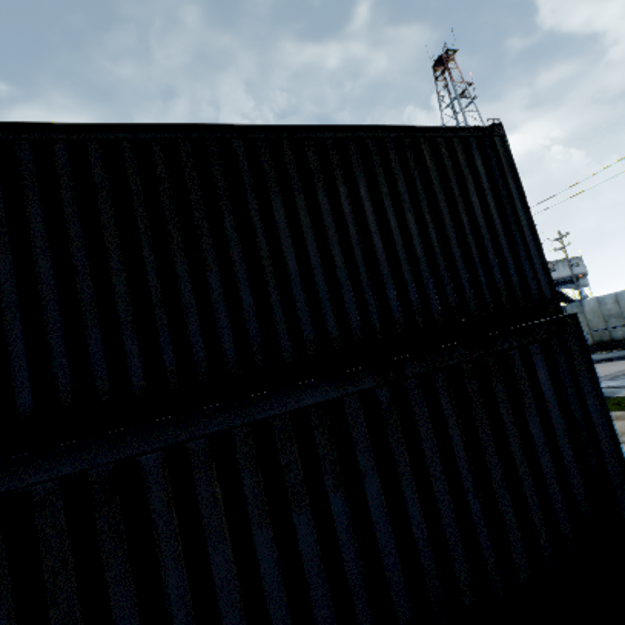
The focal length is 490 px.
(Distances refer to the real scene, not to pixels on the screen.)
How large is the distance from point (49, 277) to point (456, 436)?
388cm

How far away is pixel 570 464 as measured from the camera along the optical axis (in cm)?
458

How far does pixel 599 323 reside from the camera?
30.0 m

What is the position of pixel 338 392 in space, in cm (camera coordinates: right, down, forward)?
(21, 61, 382)

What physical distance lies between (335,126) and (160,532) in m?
4.91

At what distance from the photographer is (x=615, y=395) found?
15.8 m

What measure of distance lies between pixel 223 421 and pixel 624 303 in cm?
3145

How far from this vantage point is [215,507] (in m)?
3.34

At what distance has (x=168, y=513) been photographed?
3218 mm

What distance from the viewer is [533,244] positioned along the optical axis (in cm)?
700

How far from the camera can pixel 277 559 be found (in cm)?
342

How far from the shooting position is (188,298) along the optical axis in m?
5.00

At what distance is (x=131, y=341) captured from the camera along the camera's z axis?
186 inches

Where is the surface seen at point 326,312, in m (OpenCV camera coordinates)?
(0.16, -0.01, 5.55)

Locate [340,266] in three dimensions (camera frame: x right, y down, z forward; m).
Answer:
(0.33, -0.56, 5.75)
